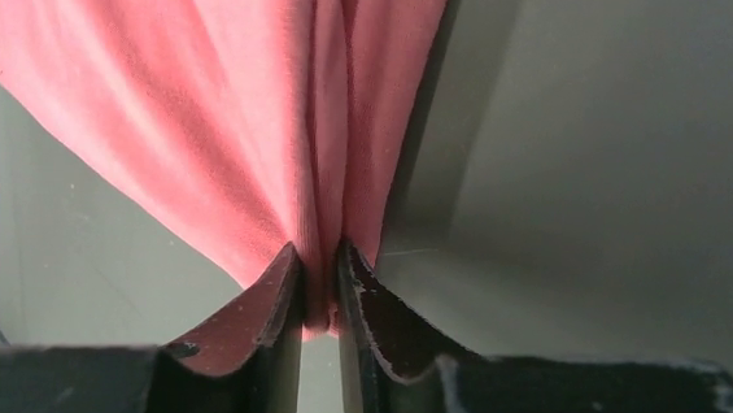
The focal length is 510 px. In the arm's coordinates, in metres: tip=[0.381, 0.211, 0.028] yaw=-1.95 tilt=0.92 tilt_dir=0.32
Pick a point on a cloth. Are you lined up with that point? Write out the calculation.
Cloth: pixel (217, 33)
Spot straight below the gripper: (353, 246)
Gap right in the image: about -0.035 m
Gap up in the image: about 0.064 m
Image right, in the arm's axes = (cos(yaw), sin(yaw)) = (cos(-1.95), sin(-1.95)) = (-0.370, -0.929)
Image up, in the arm's axes = (-sin(yaw), cos(yaw)) = (0.929, -0.370)
Move = gap right * image right + gap up * image up = -0.035 * (-0.370, -0.929) + 0.064 * (0.929, -0.370) = (0.072, 0.009) m
Target = tip + move = (0.381, 0.211) + (0.072, 0.009) = (0.453, 0.220) m
Length of the move = sqrt(0.072^2 + 0.009^2) = 0.073 m
Lined up (within 0.02 m)? 0.073 >= 0.02, so no
